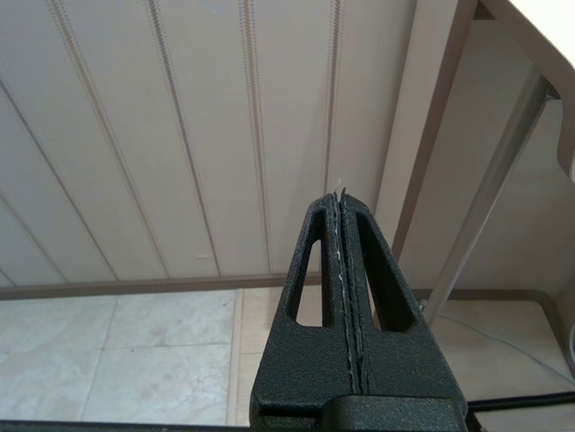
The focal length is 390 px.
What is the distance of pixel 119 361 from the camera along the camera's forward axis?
86.4 cm

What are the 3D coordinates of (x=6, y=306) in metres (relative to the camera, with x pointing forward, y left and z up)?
(0.980, 0.689, -0.223)

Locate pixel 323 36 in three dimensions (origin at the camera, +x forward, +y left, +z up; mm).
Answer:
(552, -52, 253)

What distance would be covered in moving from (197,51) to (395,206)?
387 millimetres

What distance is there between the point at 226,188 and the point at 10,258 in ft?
1.765

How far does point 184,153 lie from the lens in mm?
695

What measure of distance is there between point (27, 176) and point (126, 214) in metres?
0.178

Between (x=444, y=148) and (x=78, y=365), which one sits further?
(x=78, y=365)

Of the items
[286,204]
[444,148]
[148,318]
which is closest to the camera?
[444,148]

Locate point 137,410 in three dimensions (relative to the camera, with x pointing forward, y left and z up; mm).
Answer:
(792, 302, -393)

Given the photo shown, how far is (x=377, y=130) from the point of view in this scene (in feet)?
2.175

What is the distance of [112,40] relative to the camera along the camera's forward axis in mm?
556

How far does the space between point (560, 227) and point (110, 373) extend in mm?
996

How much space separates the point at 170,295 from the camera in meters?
0.965

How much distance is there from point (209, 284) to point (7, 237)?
433mm

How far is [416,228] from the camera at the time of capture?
2.578 ft

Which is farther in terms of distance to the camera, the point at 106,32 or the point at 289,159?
the point at 289,159

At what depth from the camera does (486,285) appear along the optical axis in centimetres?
93.2

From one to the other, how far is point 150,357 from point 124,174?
0.409m

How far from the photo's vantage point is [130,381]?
0.834 m

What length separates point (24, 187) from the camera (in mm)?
743

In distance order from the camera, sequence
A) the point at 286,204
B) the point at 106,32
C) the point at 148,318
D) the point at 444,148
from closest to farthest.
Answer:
the point at 106,32 < the point at 444,148 < the point at 286,204 < the point at 148,318

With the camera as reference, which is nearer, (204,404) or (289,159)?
(289,159)
